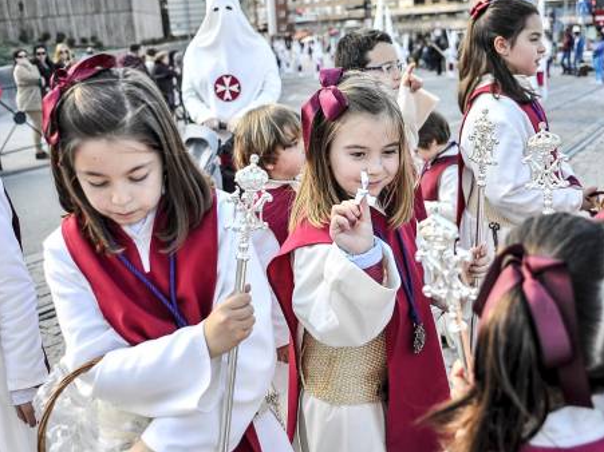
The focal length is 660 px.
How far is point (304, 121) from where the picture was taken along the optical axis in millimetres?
2116

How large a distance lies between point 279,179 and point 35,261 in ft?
13.7

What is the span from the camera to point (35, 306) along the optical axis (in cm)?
239

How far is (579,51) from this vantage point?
22148 millimetres

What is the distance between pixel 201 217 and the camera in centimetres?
182

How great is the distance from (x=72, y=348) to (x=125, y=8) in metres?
28.9

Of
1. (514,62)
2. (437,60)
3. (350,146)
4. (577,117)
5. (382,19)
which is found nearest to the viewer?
(350,146)

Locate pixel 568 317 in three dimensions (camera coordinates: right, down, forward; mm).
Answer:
(399, 137, 967)

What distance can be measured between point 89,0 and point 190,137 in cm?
2600

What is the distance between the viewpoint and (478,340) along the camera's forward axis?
1.05 meters

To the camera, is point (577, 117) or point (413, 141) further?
point (577, 117)

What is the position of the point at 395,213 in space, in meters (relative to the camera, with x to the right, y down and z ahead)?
(0.30, -0.04, 2.11)

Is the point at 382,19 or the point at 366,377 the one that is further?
the point at 382,19

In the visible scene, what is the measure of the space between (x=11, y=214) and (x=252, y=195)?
1251 millimetres

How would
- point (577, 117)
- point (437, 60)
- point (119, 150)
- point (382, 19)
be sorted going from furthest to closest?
point (437, 60) → point (382, 19) → point (577, 117) → point (119, 150)

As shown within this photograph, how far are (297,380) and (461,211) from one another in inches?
64.0

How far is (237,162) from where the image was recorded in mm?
3046

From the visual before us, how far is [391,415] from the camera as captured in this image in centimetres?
197

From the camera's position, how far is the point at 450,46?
2422 cm

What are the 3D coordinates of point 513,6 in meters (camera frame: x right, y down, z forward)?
(1.02, -1.06, 3.12)

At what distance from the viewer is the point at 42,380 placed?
2.28 meters

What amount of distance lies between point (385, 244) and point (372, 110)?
1.34 feet

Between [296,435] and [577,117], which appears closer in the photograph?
[296,435]
